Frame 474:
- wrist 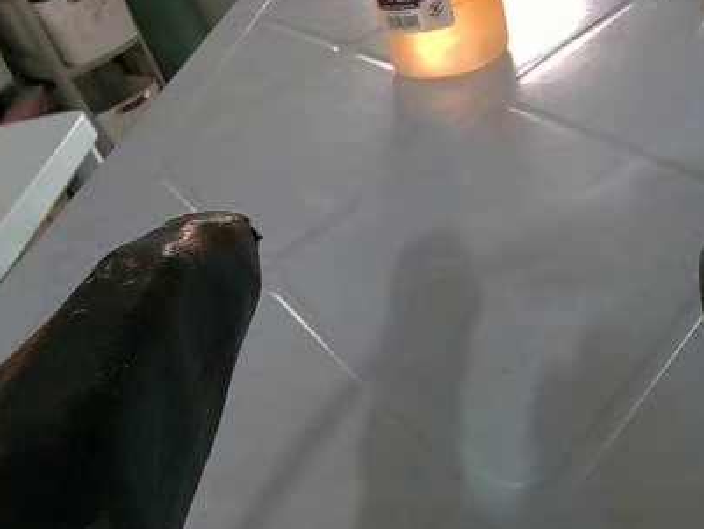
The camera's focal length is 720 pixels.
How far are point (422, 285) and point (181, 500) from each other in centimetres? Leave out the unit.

13.0

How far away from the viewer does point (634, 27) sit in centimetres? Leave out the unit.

29.5

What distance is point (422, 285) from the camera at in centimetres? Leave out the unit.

20.4

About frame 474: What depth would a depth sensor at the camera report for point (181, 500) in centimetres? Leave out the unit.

8.1

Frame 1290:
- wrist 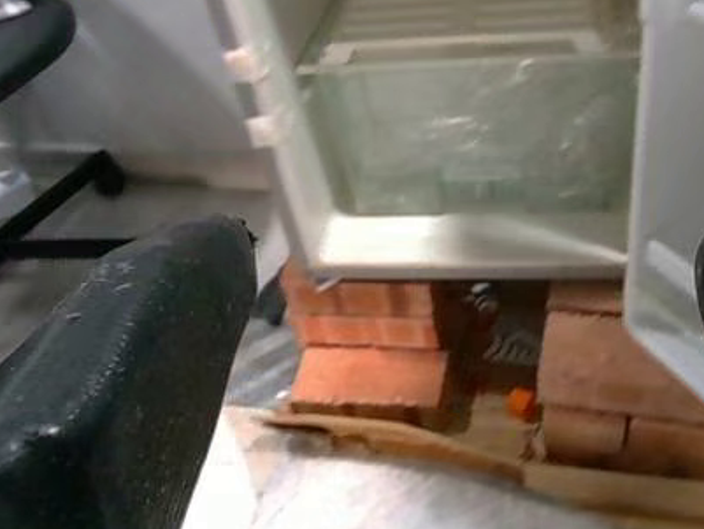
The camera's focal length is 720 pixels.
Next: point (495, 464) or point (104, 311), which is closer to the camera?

point (104, 311)

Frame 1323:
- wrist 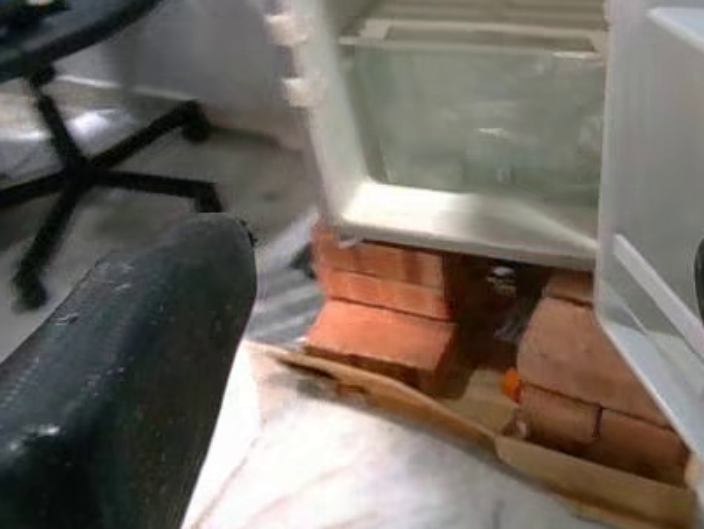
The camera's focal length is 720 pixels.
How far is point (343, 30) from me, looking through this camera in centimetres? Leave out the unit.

87.9

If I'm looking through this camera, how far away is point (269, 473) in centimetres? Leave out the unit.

99.1

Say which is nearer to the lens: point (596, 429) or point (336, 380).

point (596, 429)

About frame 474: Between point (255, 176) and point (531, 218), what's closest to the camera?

point (531, 218)

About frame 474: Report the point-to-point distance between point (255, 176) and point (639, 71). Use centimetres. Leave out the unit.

15.5

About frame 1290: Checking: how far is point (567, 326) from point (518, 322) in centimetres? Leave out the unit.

23.4

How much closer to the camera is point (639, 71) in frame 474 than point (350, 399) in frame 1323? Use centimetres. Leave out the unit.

79.0

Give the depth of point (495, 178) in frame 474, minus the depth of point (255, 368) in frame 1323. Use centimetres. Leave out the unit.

-89.7

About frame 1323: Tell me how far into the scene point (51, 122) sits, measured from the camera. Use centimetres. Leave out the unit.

140.2

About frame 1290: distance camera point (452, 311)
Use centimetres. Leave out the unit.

99.4

